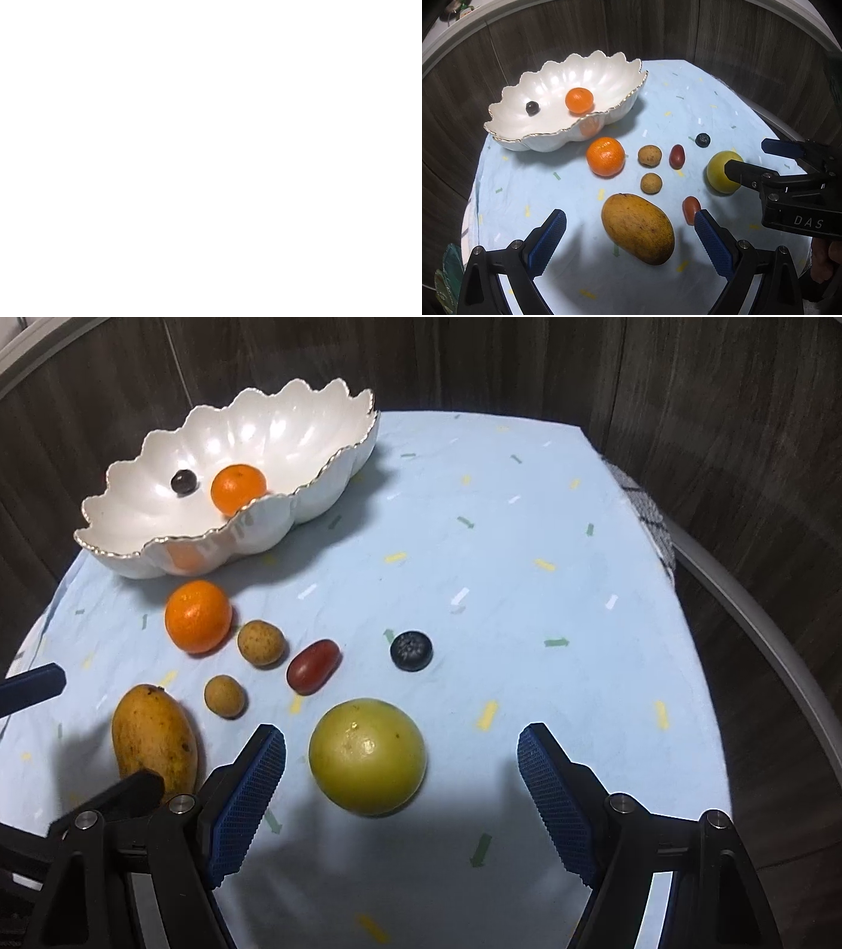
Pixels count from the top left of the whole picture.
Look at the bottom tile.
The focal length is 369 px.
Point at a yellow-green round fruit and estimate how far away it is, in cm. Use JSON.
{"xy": [367, 755], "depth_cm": 12.4}
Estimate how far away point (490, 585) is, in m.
0.218
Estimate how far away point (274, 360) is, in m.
0.440
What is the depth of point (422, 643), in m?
0.186
